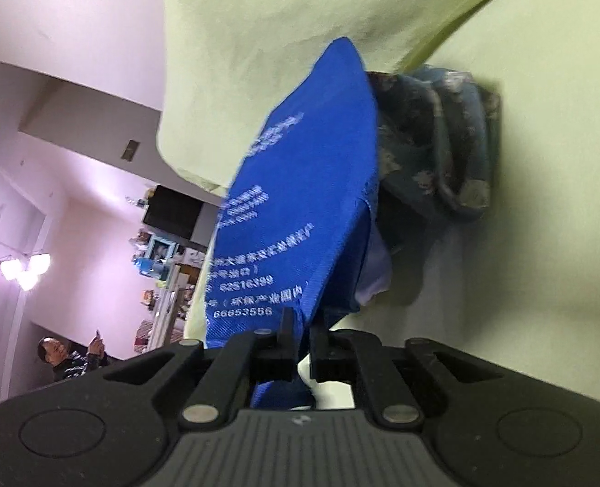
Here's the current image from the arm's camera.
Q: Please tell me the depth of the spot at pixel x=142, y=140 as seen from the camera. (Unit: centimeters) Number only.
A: 224.6
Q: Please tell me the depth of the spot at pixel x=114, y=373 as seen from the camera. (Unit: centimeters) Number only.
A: 7.1
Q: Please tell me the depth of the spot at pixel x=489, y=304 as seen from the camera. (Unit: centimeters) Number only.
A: 24.0
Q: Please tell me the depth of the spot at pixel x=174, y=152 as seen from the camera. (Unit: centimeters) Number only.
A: 106.8
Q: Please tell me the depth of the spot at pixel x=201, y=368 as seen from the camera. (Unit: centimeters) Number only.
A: 8.8
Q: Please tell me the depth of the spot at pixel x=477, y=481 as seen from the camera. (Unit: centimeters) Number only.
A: 3.8
